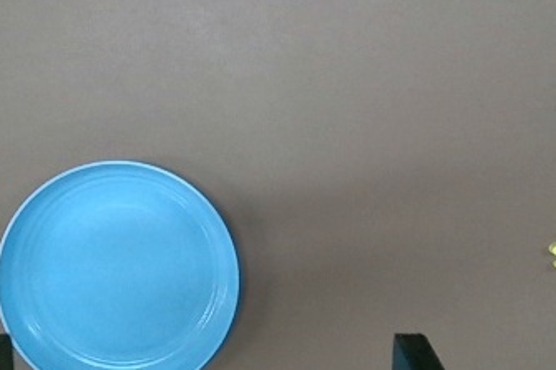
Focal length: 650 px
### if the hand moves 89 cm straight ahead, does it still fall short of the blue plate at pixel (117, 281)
no

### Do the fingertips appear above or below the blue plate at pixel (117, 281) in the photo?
below

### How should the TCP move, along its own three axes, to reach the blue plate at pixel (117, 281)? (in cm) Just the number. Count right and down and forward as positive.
-9.9, 11.8, 36.7

